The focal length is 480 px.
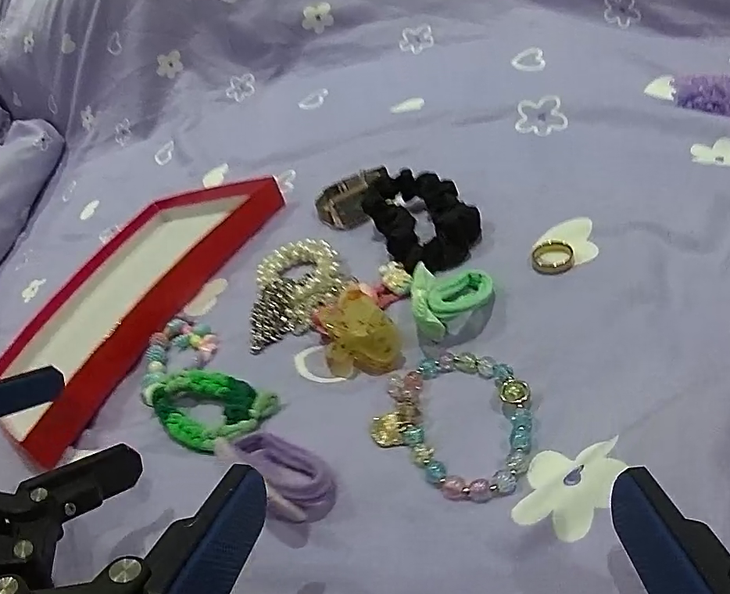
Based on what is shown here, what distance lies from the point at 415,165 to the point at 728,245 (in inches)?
9.20

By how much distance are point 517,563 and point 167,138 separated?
67.9 cm

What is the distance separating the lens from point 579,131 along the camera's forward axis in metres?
0.322

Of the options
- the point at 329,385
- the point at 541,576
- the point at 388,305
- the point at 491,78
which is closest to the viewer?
the point at 541,576

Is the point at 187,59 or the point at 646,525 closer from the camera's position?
the point at 646,525

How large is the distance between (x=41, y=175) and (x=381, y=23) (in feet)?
2.221

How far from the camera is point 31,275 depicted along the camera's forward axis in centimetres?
55.7

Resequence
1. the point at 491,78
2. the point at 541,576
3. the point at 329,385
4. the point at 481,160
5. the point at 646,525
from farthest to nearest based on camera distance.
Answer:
1. the point at 491,78
2. the point at 481,160
3. the point at 329,385
4. the point at 541,576
5. the point at 646,525

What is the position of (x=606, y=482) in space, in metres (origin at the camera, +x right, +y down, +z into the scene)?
(0.074, 0.057, 0.127)

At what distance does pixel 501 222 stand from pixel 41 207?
2.723 feet

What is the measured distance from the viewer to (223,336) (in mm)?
287

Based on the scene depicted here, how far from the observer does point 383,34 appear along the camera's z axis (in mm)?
537

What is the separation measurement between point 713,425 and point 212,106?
66.2 cm

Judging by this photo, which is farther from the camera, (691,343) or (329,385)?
(329,385)

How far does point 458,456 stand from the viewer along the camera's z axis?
0.548 ft

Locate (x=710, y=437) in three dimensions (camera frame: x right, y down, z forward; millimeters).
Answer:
(109, 43, 119)

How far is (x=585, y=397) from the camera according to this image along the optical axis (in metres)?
0.167

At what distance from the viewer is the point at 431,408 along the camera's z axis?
18.9 cm

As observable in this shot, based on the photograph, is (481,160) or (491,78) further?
(491,78)

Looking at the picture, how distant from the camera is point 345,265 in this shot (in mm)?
298

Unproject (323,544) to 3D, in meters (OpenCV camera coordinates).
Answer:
(-0.017, 0.086, 0.154)

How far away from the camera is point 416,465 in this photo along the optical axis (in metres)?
0.170

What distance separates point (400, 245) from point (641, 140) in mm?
195
